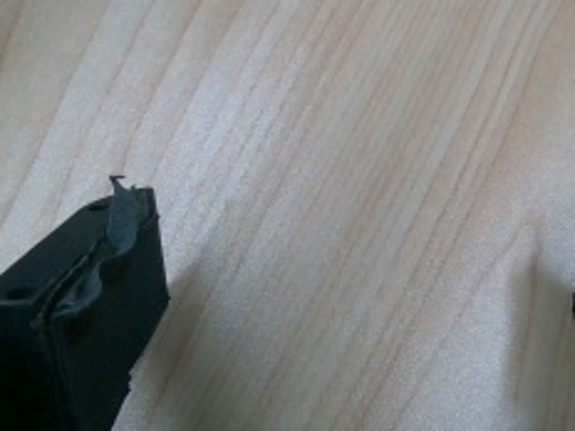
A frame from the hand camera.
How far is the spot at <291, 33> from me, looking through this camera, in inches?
It's 5.1 inches away.
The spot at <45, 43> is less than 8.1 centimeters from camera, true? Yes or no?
no
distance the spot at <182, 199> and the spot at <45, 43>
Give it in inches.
Close to 2.2 inches.
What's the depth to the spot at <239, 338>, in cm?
I'd estimate 10.0 centimeters.
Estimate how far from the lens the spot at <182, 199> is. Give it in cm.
Maybe 11.3 centimeters.
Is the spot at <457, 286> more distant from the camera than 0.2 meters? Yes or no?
no
